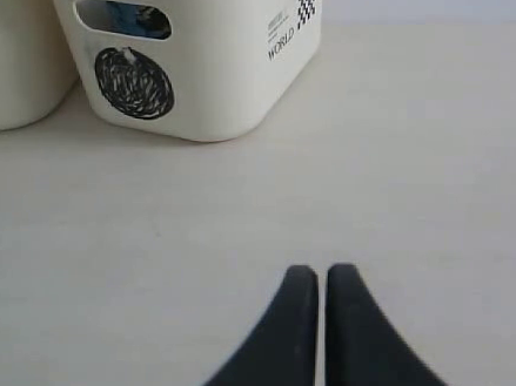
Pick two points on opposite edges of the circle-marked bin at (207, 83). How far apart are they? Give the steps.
True span: about 23.1 cm
Edges: (60, 17), (320, 17)
Apparent span = 320 - 60 = 260 px
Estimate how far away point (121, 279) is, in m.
0.353
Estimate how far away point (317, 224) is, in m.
0.391
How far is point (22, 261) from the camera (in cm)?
36.6
